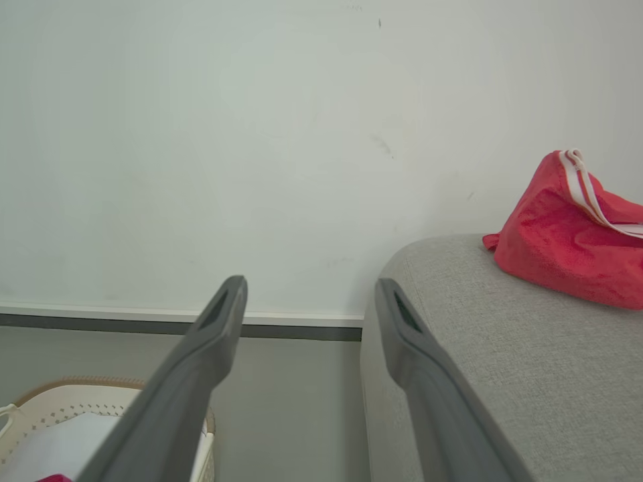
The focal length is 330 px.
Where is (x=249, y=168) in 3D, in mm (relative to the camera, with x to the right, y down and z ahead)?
(-123, -123, 562)

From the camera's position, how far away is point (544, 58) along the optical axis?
0.474 metres

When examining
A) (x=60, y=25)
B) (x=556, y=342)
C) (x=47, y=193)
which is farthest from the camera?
(x=47, y=193)

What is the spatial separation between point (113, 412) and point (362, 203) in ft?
1.719

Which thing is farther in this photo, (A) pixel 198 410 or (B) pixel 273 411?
(B) pixel 273 411

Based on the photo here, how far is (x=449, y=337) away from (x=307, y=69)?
41.7 centimetres

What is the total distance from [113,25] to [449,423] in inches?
24.69

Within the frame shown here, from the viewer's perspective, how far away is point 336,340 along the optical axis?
2.404 ft

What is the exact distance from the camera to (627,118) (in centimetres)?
50.4

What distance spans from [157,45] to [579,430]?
643 millimetres

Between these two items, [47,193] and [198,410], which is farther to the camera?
[47,193]

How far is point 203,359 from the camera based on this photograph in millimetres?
77

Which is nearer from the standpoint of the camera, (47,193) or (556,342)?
(556,342)

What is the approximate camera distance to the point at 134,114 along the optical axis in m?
0.526

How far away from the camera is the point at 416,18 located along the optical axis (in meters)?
0.460

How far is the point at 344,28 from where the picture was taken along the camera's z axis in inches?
18.45

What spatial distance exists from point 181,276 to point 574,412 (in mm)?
654

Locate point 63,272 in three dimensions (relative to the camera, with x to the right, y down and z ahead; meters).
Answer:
(-0.553, 0.065, 0.671)

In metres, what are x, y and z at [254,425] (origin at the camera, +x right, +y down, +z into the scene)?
(-0.121, 0.330, 0.553)

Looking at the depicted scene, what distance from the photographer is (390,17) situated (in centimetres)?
46.1

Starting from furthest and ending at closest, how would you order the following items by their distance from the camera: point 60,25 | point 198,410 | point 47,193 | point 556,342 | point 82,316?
point 82,316 > point 47,193 > point 60,25 > point 556,342 > point 198,410

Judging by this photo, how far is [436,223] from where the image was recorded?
1.964ft

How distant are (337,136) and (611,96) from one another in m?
0.416
